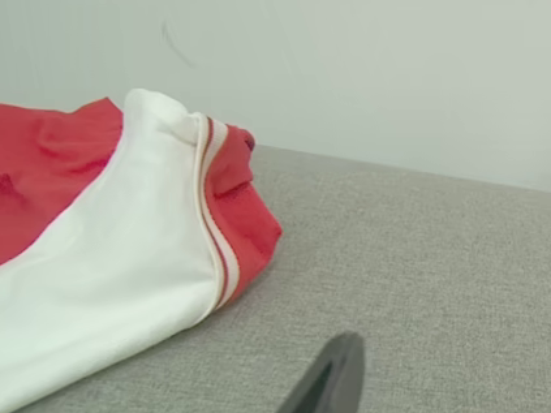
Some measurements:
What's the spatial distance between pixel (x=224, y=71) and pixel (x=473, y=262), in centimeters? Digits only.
37.5
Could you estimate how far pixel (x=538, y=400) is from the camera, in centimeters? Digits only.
21.1
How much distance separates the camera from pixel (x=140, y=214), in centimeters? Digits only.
25.2
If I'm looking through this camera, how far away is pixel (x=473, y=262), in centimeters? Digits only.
30.0
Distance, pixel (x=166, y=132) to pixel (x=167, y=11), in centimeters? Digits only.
38.8
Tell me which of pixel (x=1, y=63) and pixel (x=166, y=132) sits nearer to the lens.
pixel (x=166, y=132)
